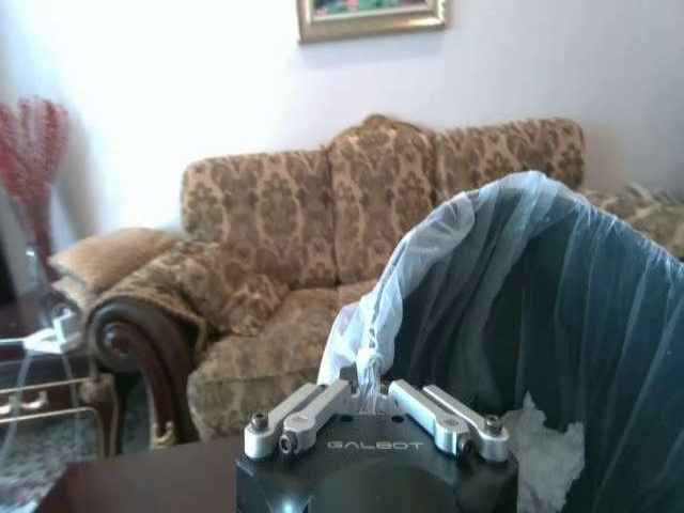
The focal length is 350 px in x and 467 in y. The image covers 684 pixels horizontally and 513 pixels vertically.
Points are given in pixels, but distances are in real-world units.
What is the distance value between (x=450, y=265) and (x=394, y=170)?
153.4cm

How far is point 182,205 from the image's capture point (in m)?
1.701

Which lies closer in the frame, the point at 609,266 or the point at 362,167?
the point at 609,266

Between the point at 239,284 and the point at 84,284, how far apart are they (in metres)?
0.690

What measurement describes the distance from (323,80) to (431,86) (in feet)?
1.985

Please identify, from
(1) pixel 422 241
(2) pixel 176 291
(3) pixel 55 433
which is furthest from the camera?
(3) pixel 55 433

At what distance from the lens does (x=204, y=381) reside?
1174 mm

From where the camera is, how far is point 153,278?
127.9 cm

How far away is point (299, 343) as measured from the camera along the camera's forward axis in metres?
1.235

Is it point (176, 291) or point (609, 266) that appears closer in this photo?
point (609, 266)

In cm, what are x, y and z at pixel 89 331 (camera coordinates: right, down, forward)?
(-87.7, 18.8, 117.9)

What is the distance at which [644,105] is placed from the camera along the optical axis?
201.1cm

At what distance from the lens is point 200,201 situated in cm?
168.7

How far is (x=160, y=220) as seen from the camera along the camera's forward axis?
6.591 feet

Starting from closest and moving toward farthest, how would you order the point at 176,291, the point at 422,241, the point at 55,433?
the point at 422,241, the point at 176,291, the point at 55,433

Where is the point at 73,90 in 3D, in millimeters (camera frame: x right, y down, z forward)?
(-1473, -682, 1869)

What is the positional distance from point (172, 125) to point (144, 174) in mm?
269

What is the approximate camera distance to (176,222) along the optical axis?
2.015m

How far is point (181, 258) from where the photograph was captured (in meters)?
1.441

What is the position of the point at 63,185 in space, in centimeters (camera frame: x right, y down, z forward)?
(-159.7, -31.0, 195.5)

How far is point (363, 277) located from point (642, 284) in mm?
1514

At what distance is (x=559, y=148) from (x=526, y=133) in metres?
0.170

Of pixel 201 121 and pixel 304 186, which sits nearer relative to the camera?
pixel 304 186
